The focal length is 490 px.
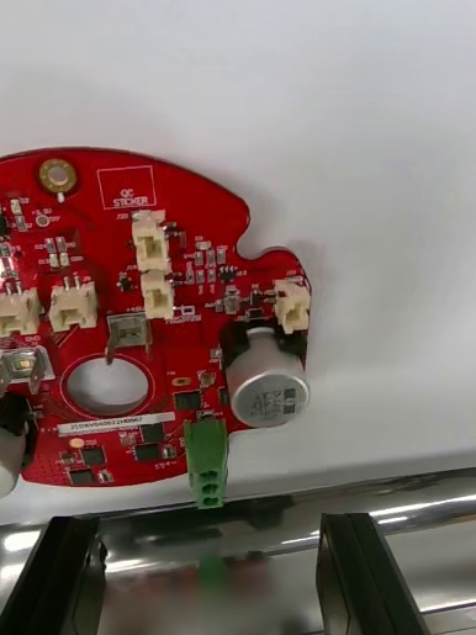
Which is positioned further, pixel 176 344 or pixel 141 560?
pixel 141 560

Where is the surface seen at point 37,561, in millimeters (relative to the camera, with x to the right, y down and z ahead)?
(-37, 45, 88)

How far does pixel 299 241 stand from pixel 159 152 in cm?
3.6

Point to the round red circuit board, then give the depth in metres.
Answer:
[105,254], 0.089 metres

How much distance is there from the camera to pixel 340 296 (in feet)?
0.387

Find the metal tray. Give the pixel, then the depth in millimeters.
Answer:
(426, 514), 148 millimeters

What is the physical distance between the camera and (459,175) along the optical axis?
10.9 centimetres

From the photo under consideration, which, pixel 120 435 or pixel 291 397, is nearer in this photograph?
pixel 291 397

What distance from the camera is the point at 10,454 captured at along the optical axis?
98 mm

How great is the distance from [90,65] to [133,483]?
0.334ft

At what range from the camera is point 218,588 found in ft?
0.440

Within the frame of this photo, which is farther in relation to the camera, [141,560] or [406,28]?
[141,560]

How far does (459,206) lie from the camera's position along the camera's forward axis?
0.112 m

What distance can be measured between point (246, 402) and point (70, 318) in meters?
0.037

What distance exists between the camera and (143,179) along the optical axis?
0.083 m

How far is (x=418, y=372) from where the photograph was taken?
0.435ft

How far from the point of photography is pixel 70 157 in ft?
0.257

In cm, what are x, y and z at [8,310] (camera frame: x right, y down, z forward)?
(-4.3, -0.1, 8.8)

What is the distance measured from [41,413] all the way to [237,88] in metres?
0.083
